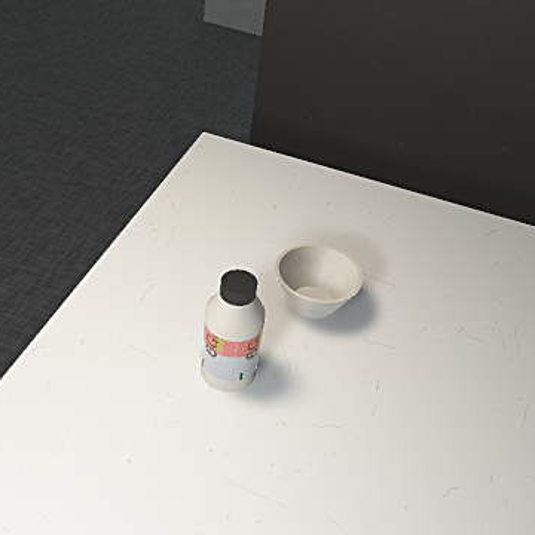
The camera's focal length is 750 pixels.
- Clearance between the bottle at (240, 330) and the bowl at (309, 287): 58 mm
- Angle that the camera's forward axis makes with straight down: 49°
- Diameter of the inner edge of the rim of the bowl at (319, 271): 79 mm
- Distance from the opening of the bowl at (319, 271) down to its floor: 39 mm
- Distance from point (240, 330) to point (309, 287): 175 mm
